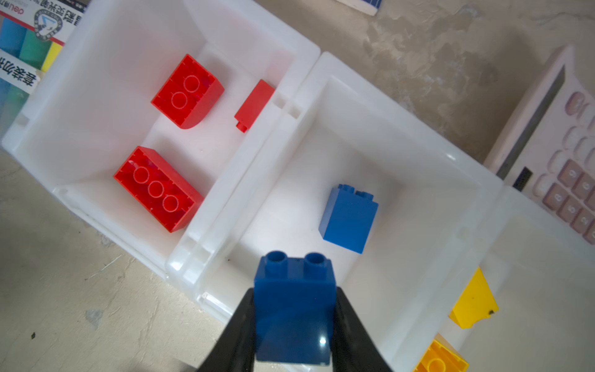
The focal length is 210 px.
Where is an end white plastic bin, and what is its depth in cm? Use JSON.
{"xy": [90, 115], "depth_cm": 13.8}
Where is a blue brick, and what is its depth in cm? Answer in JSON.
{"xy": [294, 283], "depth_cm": 7.9}
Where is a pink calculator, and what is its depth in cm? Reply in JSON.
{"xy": [542, 154], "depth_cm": 16.7}
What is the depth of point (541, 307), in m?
0.159
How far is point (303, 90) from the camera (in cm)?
11.4
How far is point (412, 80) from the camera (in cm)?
19.4
